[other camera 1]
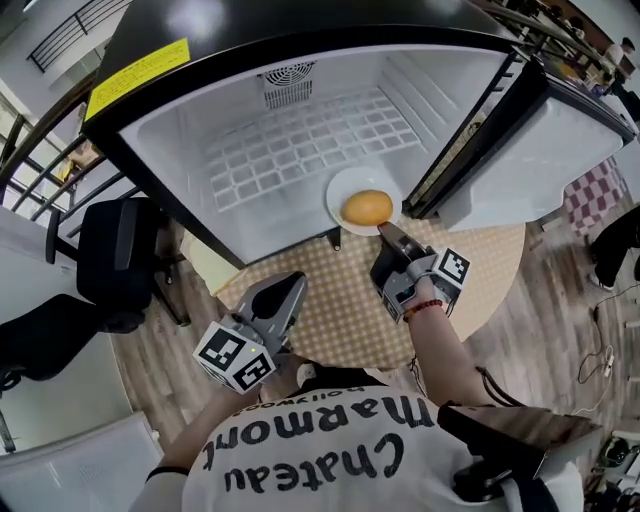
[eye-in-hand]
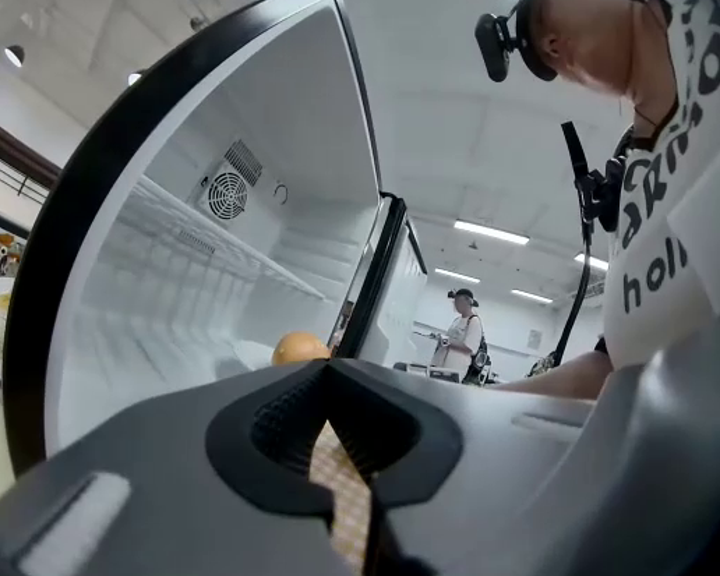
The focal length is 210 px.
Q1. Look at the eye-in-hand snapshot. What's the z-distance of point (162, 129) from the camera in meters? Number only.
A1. 0.055

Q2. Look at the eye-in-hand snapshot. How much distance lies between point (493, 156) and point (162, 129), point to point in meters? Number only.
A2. 3.238

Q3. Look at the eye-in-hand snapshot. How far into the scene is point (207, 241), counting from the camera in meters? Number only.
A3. 0.289

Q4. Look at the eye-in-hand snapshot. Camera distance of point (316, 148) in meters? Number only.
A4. 0.302

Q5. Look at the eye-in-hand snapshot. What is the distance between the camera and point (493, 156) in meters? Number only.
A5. 2.207

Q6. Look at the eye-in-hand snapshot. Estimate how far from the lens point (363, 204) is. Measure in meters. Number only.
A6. 0.434

